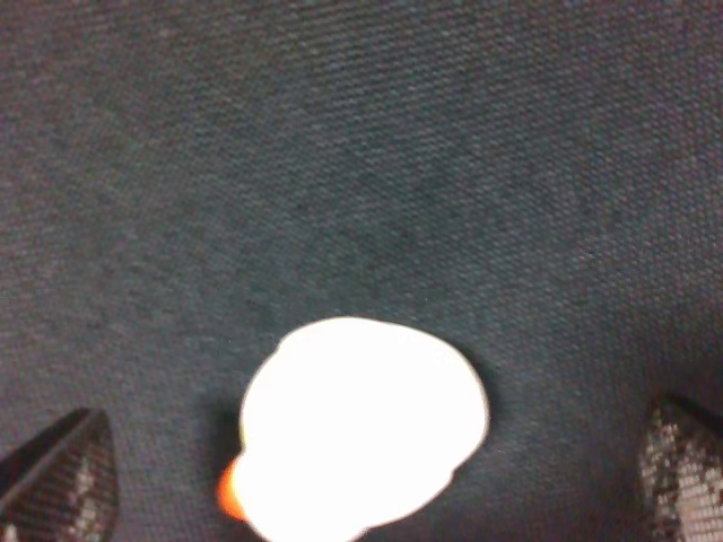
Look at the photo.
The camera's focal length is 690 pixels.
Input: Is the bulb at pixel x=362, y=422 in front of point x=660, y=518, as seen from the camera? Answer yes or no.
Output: no
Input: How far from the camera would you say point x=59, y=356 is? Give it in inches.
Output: Looks like 6.1 in.
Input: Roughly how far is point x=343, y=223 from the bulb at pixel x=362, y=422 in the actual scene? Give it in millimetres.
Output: About 44 mm.
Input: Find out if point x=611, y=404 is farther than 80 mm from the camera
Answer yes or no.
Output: yes
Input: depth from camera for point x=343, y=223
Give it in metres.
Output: Close to 0.152 m.
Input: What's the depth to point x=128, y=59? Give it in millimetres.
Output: Approximately 144 mm.
